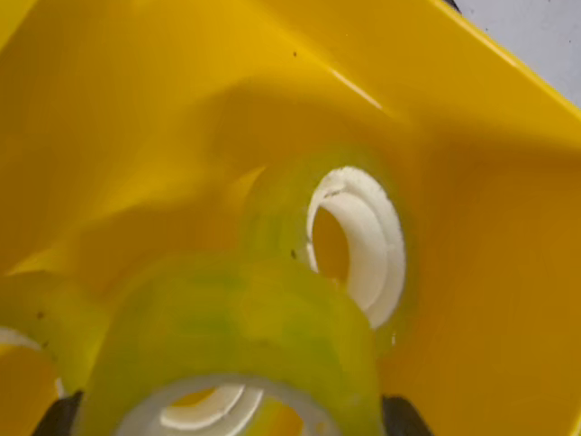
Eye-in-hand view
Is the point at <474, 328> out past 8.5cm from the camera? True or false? True.
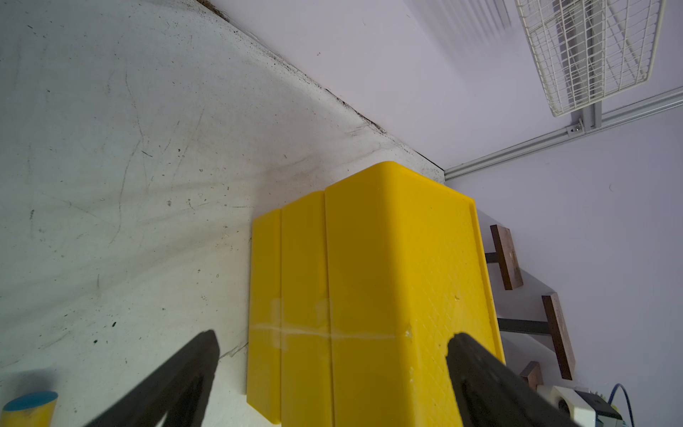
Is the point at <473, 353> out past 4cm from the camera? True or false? True.
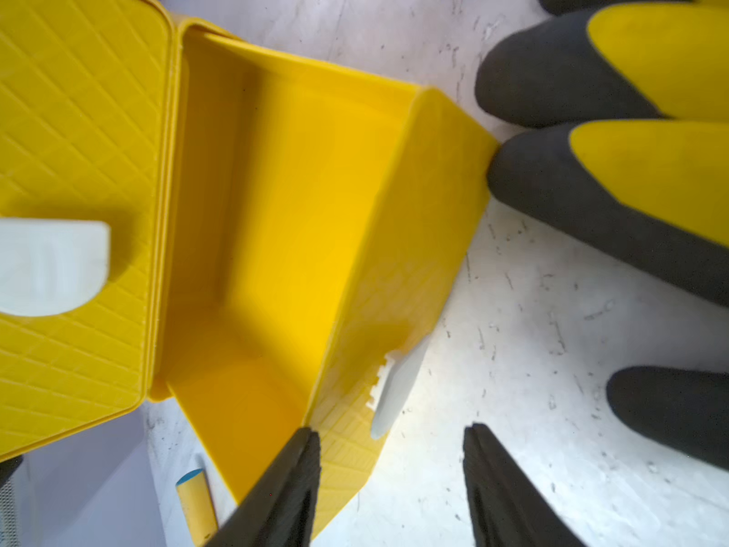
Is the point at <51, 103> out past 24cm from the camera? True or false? False.
